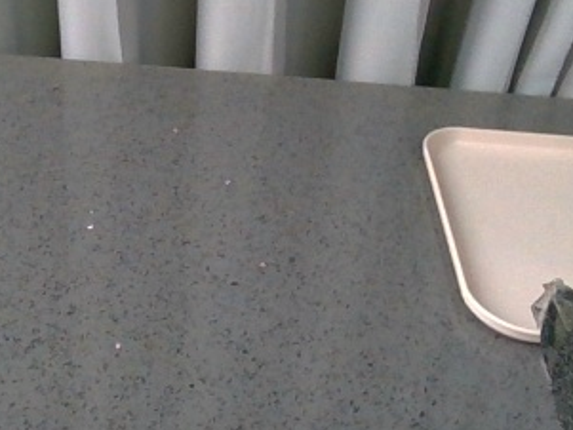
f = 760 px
[INFO] camera depth of the point at (261, 143): 601 mm.
[INFO] the point at (286, 168) z-depth: 576 mm.
[INFO] measured depth of the point at (280, 126): 628 mm.
[INFO] distance camera to the point at (290, 124): 629 mm.
